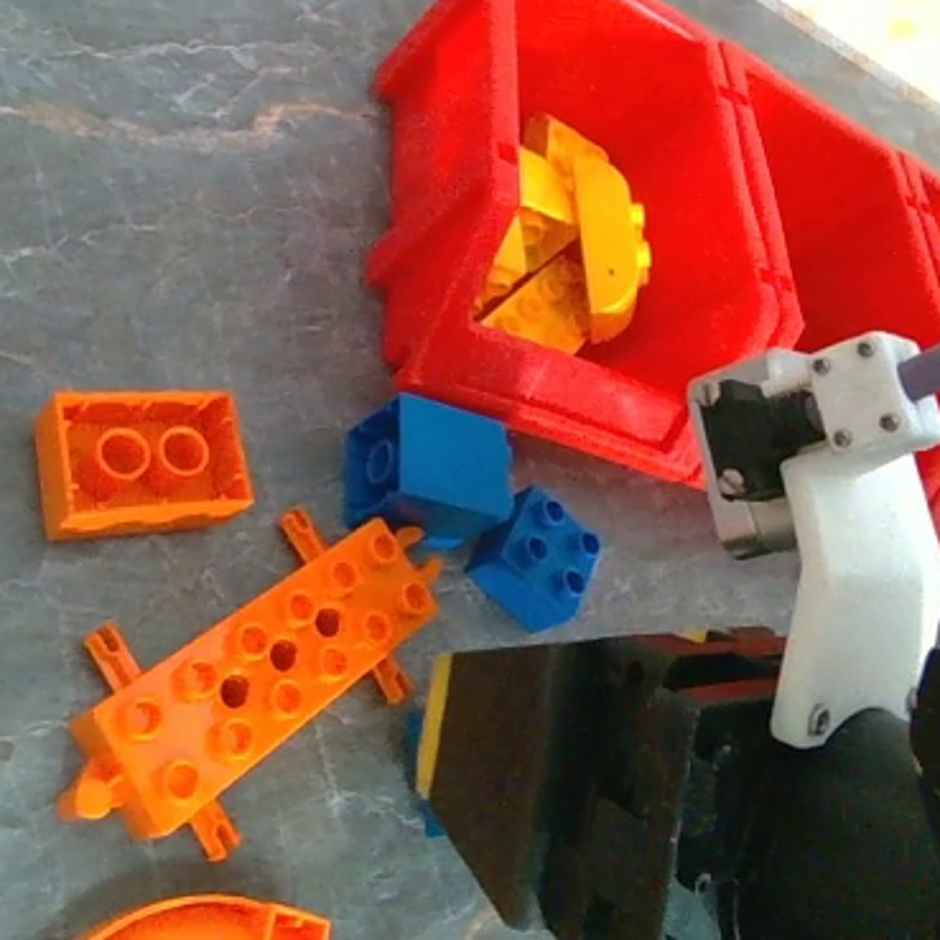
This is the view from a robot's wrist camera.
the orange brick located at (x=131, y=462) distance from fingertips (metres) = 0.175
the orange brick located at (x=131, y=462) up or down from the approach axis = down
